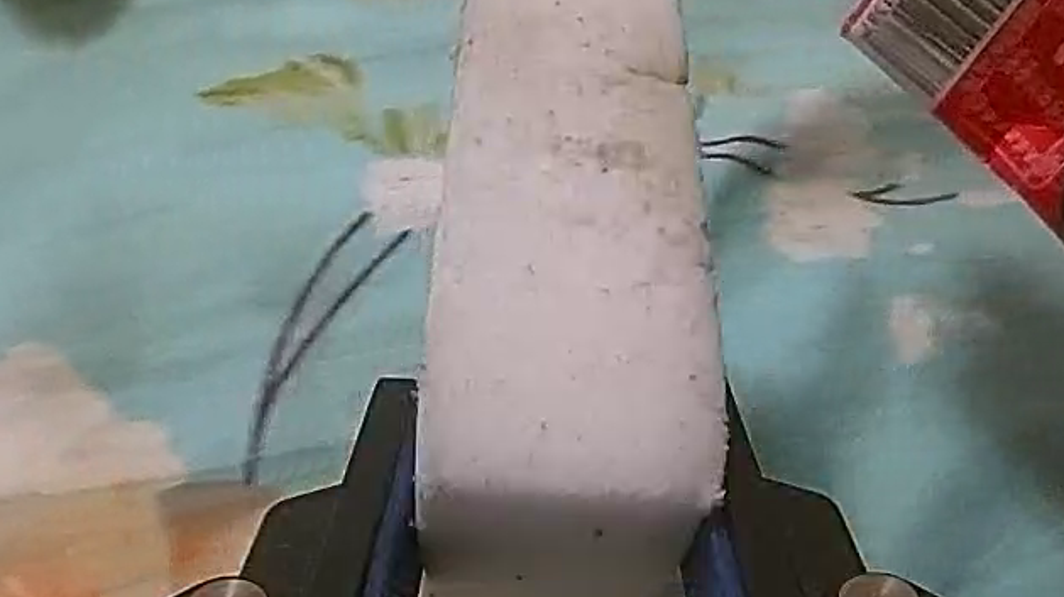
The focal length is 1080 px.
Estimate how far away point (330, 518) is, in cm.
9.1
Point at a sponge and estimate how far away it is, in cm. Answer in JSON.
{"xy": [574, 271], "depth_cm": 10.6}
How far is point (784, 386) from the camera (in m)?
0.19
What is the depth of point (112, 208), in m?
0.20
